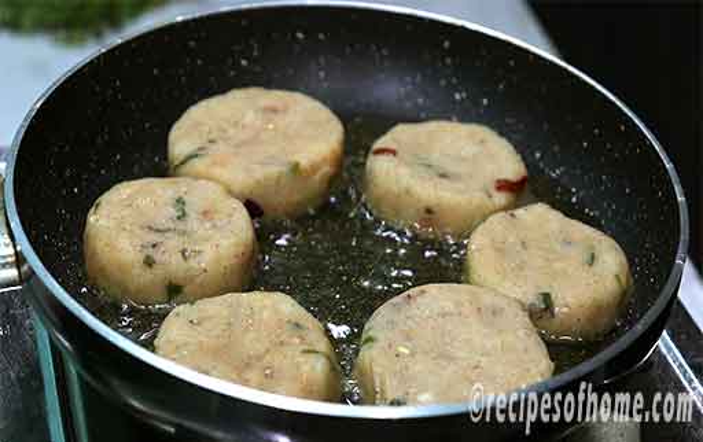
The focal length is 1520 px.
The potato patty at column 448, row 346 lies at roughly 50 cm from the camera.
